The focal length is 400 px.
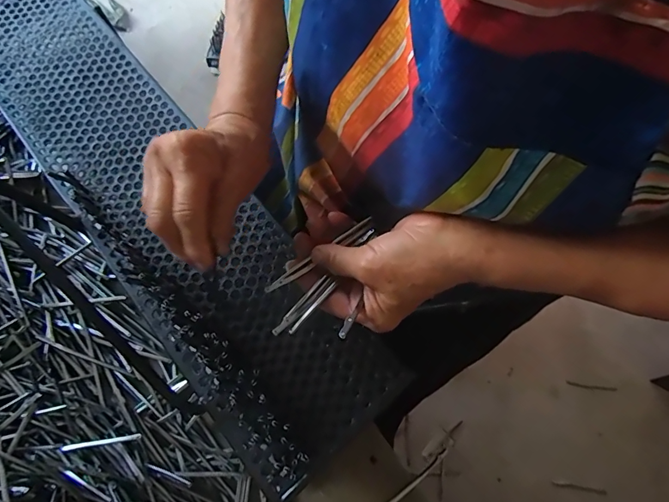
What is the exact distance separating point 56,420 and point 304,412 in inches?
9.67

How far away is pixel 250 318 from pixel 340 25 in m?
0.231

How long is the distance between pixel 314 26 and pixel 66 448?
15.95 inches

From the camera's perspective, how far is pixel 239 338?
1.105 feet

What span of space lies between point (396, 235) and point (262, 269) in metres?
0.132

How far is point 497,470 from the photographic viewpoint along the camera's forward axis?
0.882 m

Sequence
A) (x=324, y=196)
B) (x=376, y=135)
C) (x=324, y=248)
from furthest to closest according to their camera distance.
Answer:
1. (x=324, y=196)
2. (x=324, y=248)
3. (x=376, y=135)

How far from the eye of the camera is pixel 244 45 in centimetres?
30.8

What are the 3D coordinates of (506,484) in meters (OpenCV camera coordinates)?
(0.352, 0.480, 0.877)

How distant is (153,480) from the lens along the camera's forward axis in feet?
1.168

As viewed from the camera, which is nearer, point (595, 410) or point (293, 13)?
point (293, 13)

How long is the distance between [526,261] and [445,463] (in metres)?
0.787

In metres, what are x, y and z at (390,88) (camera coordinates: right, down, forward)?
(0.033, -0.099, 0.247)

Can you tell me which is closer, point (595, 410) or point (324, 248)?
point (324, 248)

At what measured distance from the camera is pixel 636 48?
159 millimetres

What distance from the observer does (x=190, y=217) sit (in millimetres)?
248

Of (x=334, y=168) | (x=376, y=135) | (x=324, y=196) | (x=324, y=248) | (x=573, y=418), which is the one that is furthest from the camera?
(x=573, y=418)

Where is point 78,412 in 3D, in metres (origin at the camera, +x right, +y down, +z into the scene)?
(-0.246, 0.155, 0.376)

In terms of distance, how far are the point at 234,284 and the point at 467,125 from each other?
0.773ft

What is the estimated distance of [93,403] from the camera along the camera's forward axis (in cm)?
39.2

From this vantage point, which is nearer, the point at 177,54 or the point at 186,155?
the point at 186,155

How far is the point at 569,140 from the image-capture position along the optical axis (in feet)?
0.639

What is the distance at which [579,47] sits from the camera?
0.161 meters
